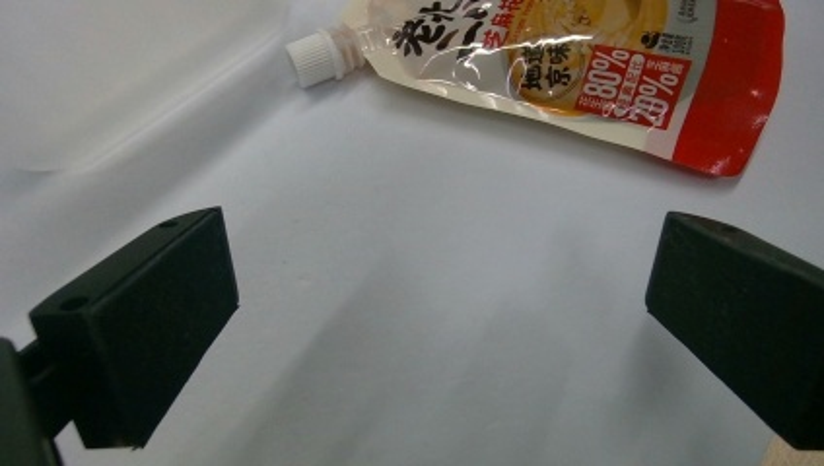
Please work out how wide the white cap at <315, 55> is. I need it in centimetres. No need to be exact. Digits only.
2
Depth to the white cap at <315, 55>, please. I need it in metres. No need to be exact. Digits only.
0.16
